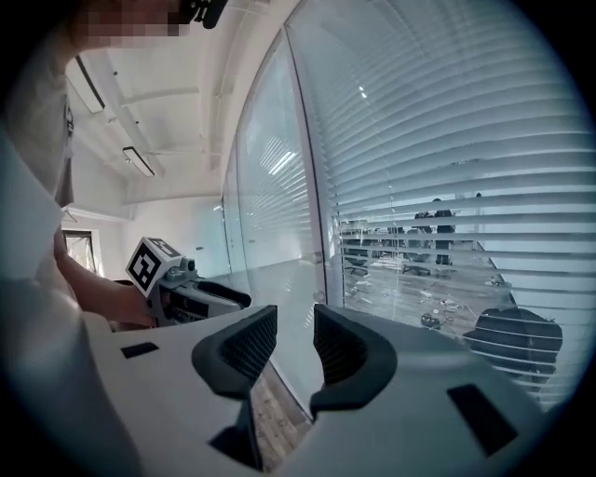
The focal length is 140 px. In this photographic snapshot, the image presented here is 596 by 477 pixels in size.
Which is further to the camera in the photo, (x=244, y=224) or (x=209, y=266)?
(x=209, y=266)

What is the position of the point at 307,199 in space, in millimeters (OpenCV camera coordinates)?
(31, -101, 379)

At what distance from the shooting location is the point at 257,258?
954 mm

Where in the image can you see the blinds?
(447, 186)

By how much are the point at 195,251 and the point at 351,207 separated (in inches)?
174.72

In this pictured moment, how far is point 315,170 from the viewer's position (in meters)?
0.344

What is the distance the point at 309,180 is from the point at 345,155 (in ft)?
0.369

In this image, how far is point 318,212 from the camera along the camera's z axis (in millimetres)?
351

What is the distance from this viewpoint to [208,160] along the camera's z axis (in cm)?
348.6

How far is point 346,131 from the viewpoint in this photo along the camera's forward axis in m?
0.268

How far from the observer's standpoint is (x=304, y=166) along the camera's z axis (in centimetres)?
36.3

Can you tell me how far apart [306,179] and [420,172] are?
265mm

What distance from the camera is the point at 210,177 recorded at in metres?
3.862

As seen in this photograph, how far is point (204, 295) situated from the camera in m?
0.163

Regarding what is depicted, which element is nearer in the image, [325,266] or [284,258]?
[325,266]

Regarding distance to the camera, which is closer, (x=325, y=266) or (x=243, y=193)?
(x=325, y=266)

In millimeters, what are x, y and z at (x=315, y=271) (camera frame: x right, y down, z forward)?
(52, 98, 384)

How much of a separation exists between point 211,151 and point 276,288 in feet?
12.579
